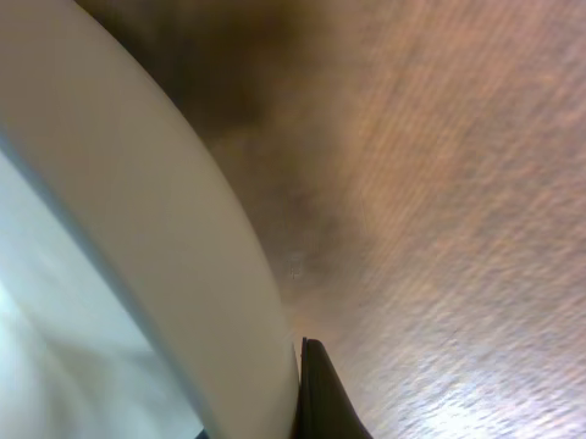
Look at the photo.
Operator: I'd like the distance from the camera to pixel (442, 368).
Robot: Approximately 0.16 meters
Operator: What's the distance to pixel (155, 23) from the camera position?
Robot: Approximately 0.15 meters
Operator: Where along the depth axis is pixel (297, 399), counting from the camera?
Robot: Approximately 0.08 meters
